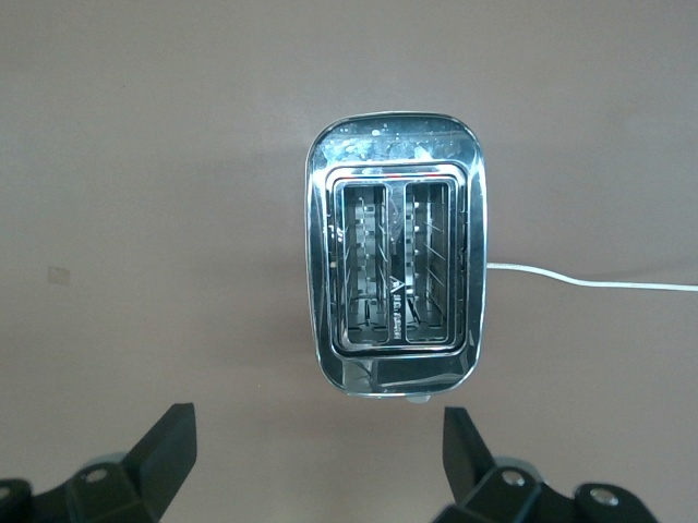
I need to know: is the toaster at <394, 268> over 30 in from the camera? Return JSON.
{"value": false}
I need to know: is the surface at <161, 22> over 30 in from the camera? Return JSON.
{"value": false}
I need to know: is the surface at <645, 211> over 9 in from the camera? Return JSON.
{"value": true}
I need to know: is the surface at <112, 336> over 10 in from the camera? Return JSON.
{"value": true}
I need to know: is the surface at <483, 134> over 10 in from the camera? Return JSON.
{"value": true}
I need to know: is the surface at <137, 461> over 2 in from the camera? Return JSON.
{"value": true}
